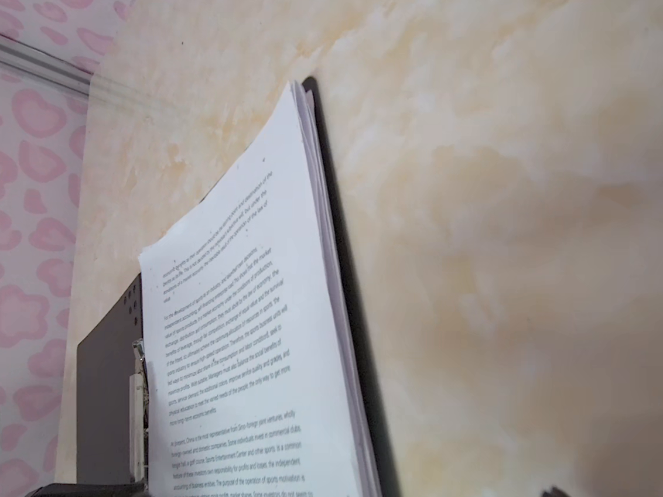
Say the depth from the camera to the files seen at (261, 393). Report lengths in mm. I'd say 199mm.
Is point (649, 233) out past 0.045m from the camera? yes
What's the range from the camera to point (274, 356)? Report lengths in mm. It's roughly 195mm from the lens.
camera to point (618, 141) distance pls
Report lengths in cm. Approximately 10.5cm.
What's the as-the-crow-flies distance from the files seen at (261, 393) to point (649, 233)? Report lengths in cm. Around 17.1cm, point to point.
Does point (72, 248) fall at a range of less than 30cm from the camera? no
